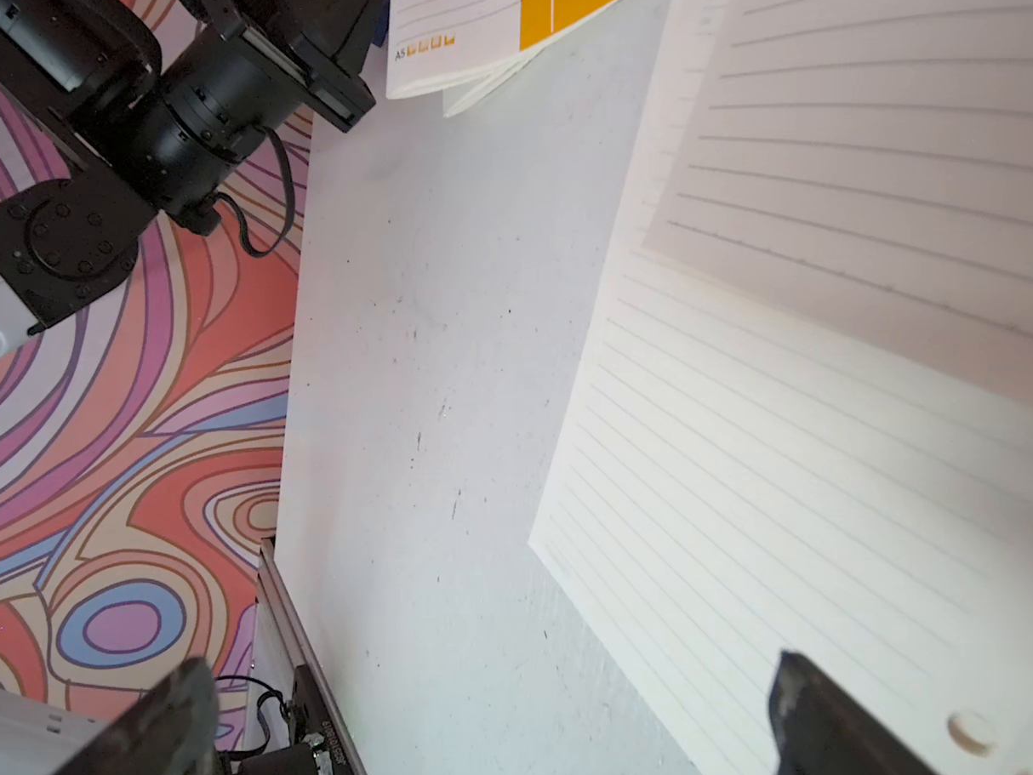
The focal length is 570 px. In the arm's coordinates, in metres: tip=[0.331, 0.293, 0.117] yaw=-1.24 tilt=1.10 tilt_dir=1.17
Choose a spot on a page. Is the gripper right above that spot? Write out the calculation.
Page: pixel (1009, 160)
Spot straight below the gripper: (818, 612)
Error right in the picture ≈ 0.052 m
Error up in the picture ≈ 0.094 m
Picture right, in the arm's axes = (cos(yaw), sin(yaw)) = (cos(-1.24), sin(-1.24)) = (0.325, -0.946)
Picture up, in the arm's axes = (-sin(yaw), cos(yaw)) = (0.946, 0.325)
Move = error right × picture right + error up × picture up = 0.052 × (0.325, -0.946) + 0.094 × (0.946, 0.325) = (0.106, -0.019) m
Target = tip + move = (0.331, 0.293) + (0.106, -0.019) = (0.437, 0.274) m
Distance to move = √(0.106² + (-0.019)²) = 0.108 m
Lined up (within 0.02 m)? 0.108 ≥ 0.02, so no
